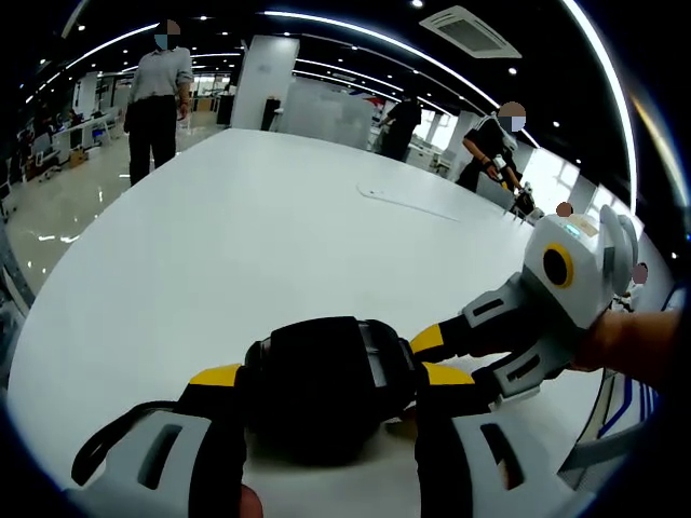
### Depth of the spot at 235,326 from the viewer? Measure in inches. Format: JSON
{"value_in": 6.5}

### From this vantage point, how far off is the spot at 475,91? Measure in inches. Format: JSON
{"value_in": 131.6}

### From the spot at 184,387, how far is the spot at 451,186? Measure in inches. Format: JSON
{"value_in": 49.7}

